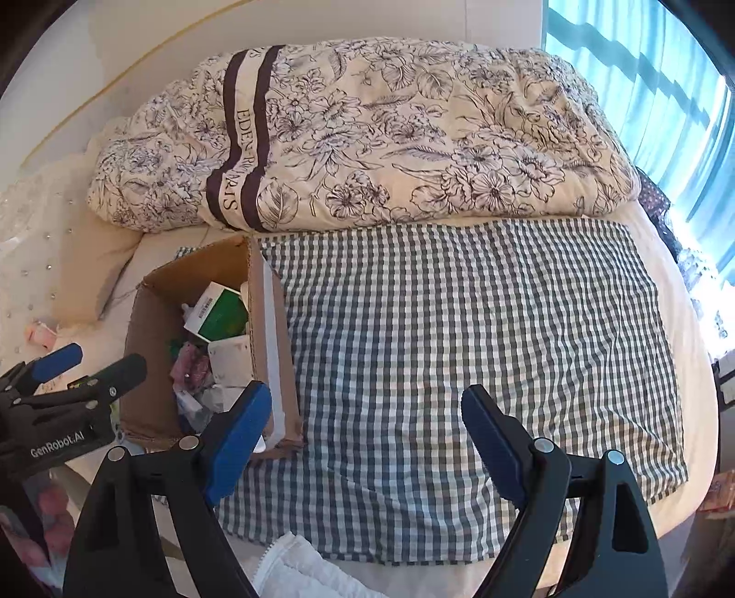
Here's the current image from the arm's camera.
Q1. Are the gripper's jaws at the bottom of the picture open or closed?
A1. Wide open

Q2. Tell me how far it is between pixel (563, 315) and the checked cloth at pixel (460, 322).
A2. 171 mm

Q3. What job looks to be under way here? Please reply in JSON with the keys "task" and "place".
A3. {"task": "packing or unpacking items in a cardboard box", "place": "on a bed"}

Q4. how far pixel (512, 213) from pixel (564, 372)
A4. 309 mm

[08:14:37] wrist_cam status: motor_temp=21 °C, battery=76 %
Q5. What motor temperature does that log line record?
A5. 21 °C

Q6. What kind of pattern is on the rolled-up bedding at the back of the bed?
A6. It has dark line-drawn flowers and leaves on a cream background.

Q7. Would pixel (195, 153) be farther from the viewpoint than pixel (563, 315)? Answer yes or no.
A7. yes

